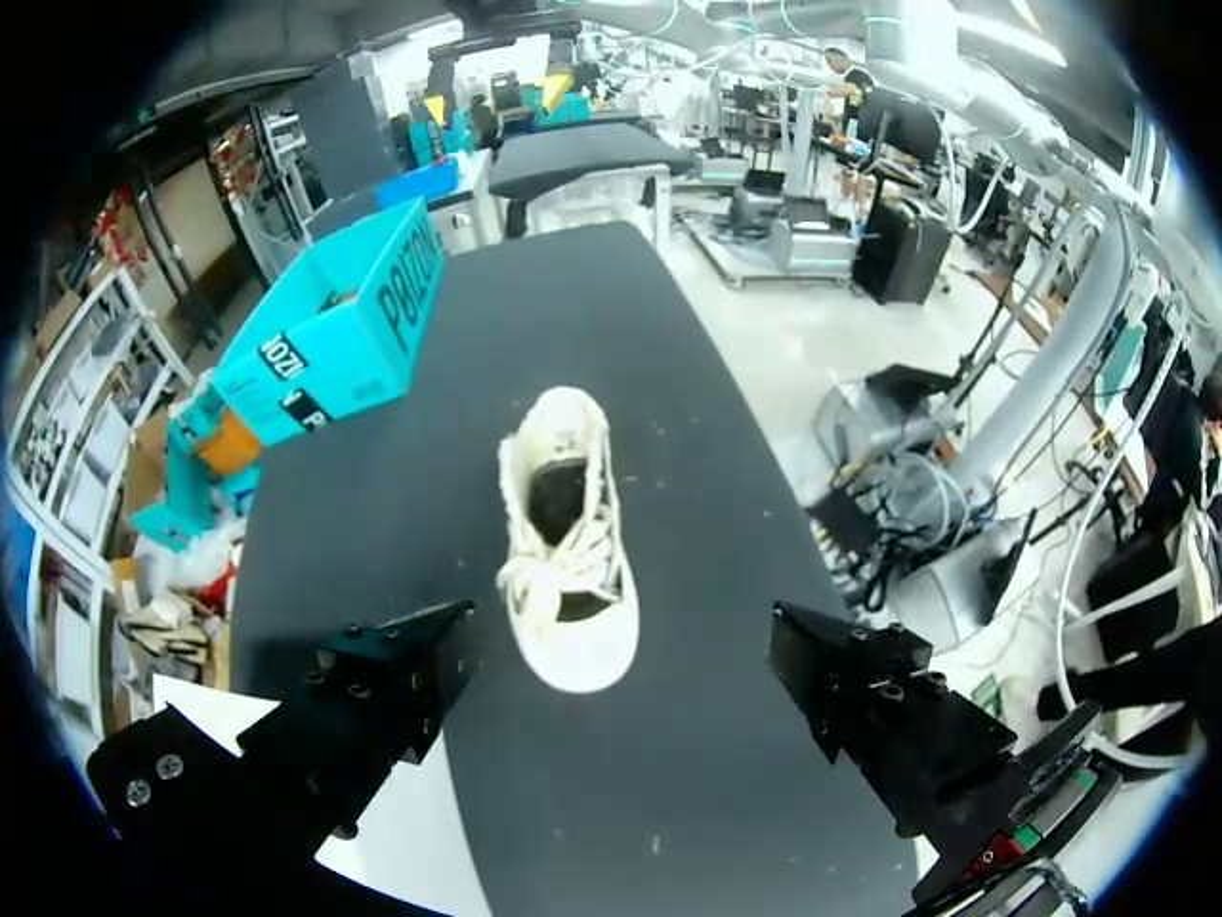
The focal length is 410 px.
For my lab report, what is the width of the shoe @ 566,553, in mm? Roughly 79 millimeters
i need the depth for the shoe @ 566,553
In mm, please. Roughly 258 millimeters
